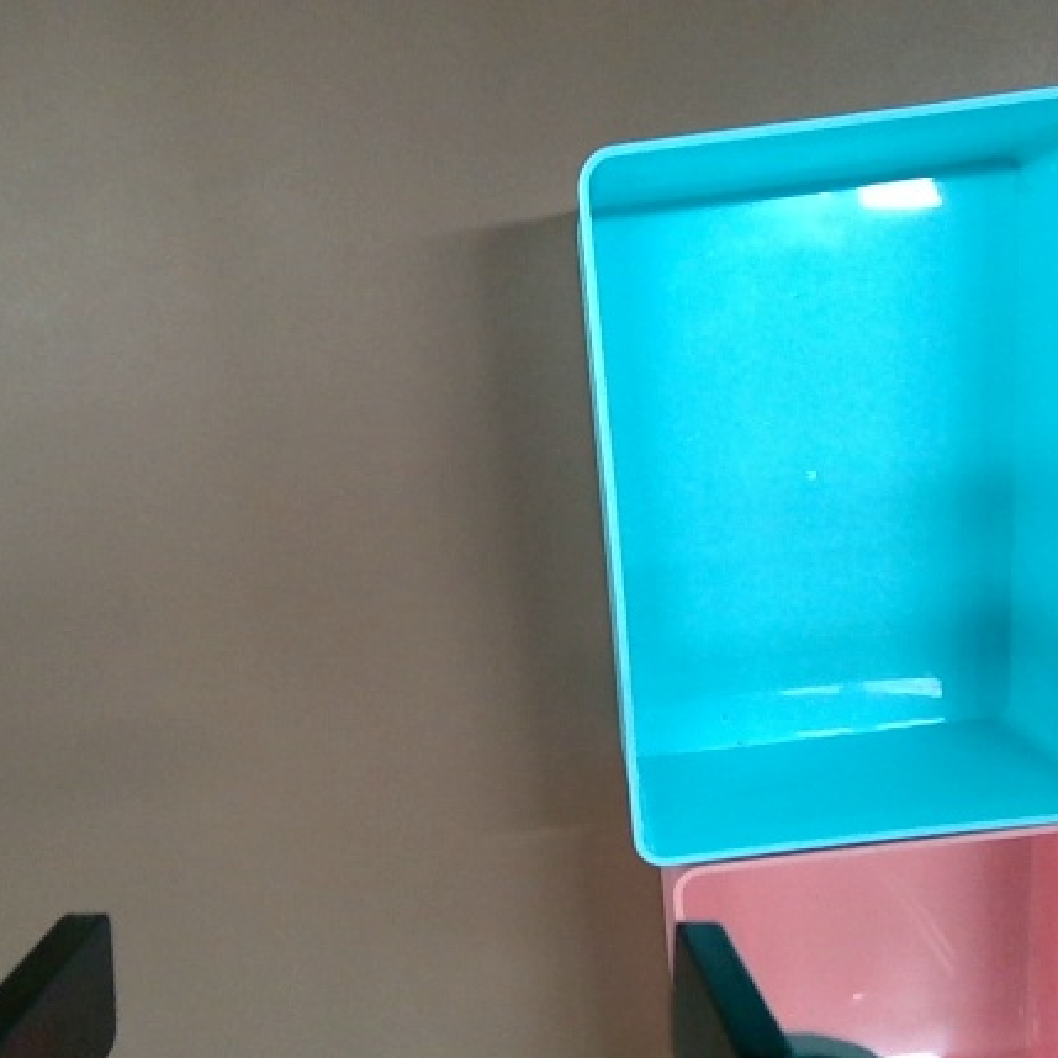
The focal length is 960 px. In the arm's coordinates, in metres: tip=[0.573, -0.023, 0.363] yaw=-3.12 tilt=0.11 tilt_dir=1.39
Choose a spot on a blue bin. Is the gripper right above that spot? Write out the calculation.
Blue bin: at (884, 334)
Spot straight below the gripper: (452, 554)
Offset right in the image ≈ 0.225 m
Offset up in the image ≈ 0.114 m
Image right, in the arm's axes = (cos(yaw), sin(yaw)) = (cos(-3.12), sin(-3.12)) = (-1.000, -0.022)
Image up, in the arm's axes = (-sin(yaw), cos(yaw)) = (0.022, -1.000)
Move = offset right × image right + offset up × image up = 0.225 × (-1.000, -0.022) + 0.114 × (0.022, -1.000) = (-0.222, -0.119) m
Goal = tip + move = (0.573, -0.023) + (-0.222, -0.119) = (0.351, -0.142) m
Distance to move = √((-0.222)² + (-0.119)²) = 0.252 m
Lined up (within 0.02 m)? 0.252 ≥ 0.02, so no
